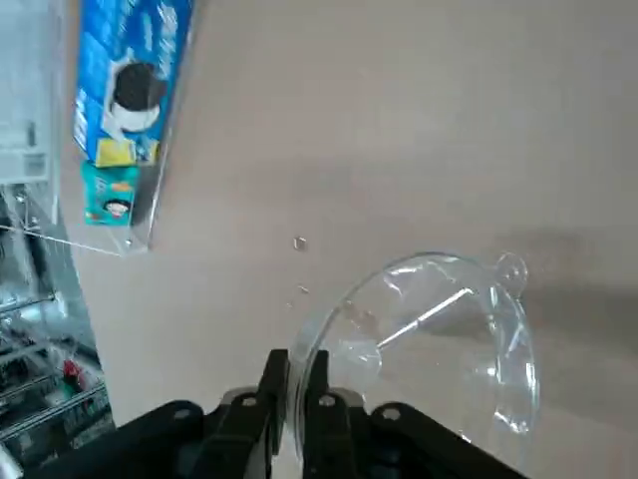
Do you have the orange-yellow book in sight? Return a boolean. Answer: false
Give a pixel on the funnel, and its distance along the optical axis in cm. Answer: x=439, y=339, 20.2 centimeters
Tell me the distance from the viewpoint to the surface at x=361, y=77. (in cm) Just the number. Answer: 27.2
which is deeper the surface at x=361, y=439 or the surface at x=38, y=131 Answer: surface at x=38, y=131
